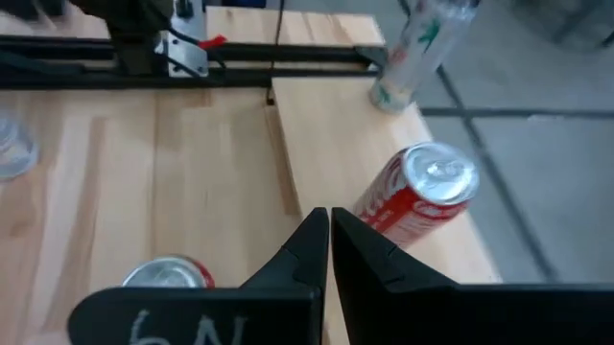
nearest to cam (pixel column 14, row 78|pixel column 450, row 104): pixel column 14, row 78
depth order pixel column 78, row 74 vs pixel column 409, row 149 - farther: pixel column 78, row 74
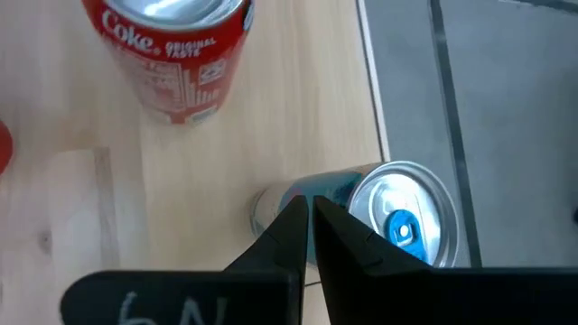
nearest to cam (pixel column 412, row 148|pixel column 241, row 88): pixel column 241, row 88
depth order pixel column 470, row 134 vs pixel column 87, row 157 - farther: pixel column 470, row 134
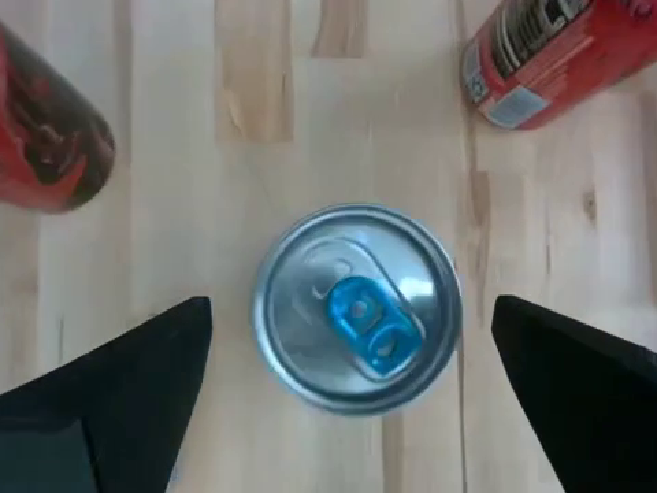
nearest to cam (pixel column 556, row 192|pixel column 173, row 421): pixel column 173, row 421
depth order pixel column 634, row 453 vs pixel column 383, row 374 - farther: pixel column 383, row 374
